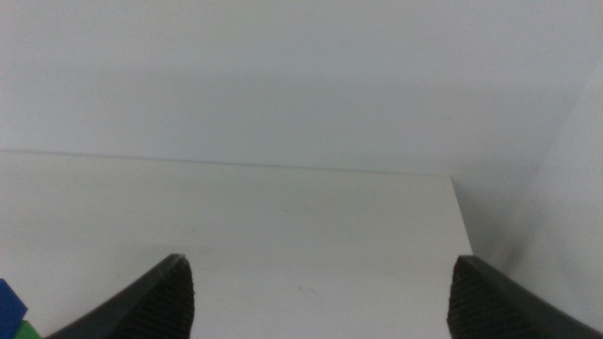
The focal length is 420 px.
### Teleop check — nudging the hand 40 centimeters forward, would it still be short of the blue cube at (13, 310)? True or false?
False.

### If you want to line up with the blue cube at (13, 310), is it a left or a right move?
Left.

